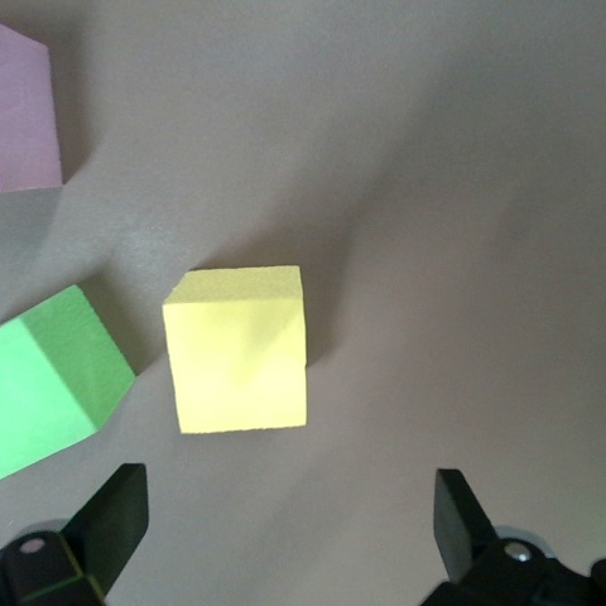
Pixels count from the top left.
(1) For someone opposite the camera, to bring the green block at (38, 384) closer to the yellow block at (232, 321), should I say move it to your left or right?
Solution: Left.
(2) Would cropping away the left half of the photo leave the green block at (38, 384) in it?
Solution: No.
